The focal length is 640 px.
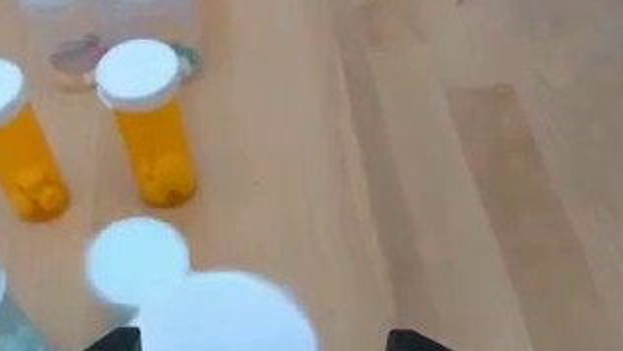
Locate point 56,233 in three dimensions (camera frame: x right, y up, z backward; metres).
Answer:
(-0.096, -0.021, -0.231)

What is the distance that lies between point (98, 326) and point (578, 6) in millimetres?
468

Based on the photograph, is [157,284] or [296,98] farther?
[296,98]

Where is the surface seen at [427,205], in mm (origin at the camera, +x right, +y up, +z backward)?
(72, -20, -425)

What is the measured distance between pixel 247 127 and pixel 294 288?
0.077 meters

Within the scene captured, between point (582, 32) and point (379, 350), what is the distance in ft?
1.307

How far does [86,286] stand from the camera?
217mm

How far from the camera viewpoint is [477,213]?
0.421 meters

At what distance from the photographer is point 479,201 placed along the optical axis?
0.428 metres

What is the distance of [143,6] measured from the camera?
0.824 feet

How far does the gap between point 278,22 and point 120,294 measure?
0.618 ft

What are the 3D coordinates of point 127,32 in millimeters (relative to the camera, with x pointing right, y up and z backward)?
(-75, 58, -261)

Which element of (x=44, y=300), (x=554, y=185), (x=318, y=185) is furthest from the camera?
(x=554, y=185)

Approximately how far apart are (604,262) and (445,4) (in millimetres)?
244

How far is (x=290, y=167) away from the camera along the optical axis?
253 mm

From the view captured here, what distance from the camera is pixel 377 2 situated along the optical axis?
1.800 feet

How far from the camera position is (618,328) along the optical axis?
0.375 meters

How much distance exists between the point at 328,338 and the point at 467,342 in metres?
0.182

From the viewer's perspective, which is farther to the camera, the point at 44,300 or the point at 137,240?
the point at 44,300

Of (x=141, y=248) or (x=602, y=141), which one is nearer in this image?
(x=141, y=248)

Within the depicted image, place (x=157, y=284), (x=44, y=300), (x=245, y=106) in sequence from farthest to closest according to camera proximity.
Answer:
(x=245, y=106)
(x=44, y=300)
(x=157, y=284)

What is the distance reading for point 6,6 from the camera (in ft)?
1.026

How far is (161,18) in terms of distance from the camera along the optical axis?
25.7 cm
